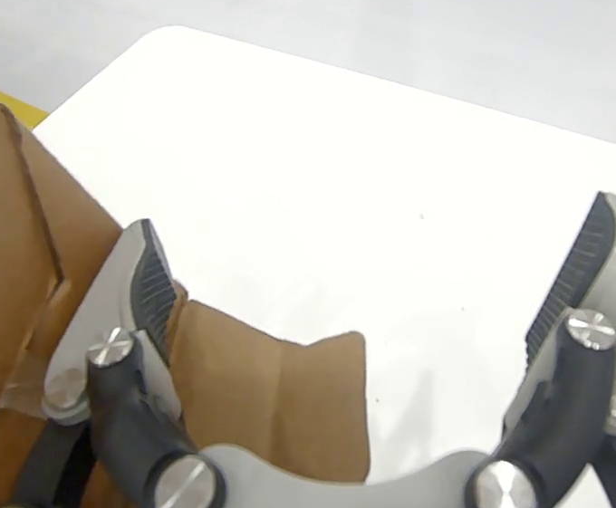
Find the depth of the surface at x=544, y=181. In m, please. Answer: ~0.447 meters
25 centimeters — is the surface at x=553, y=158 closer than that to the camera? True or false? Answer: false
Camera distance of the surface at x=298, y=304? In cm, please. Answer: ~42.0 centimeters
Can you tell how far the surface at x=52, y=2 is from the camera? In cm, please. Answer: ~210.0 centimeters
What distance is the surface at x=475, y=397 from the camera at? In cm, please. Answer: ~36.0 centimeters
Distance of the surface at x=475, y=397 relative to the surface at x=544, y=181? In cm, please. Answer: ~24.6 centimeters
